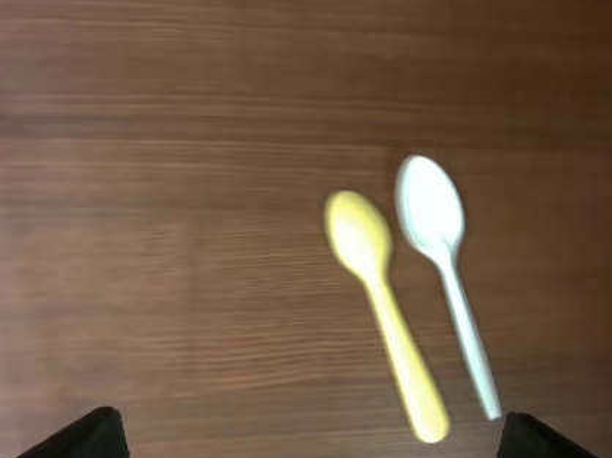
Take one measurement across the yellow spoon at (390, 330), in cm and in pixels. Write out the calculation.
Real size ~ 15.8 cm
Edge pixels: (344, 193), (428, 442)
Size in pixels = sqrt((428 - 344)**2 + (442 - 193)**2) = 263 px
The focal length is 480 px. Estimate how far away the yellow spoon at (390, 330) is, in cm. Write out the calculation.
Distance from the camera = focal length * real size / size in pixels = 480 * 15.8 / 263 = 28.8 cm
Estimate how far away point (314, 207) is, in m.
0.29
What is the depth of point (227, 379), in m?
0.27
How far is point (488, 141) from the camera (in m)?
0.31
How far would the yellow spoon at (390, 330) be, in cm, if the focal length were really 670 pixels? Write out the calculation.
Distance from the camera = focal length * real size / size in pixels = 670 * 15.8 / 263 = 40.3 cm
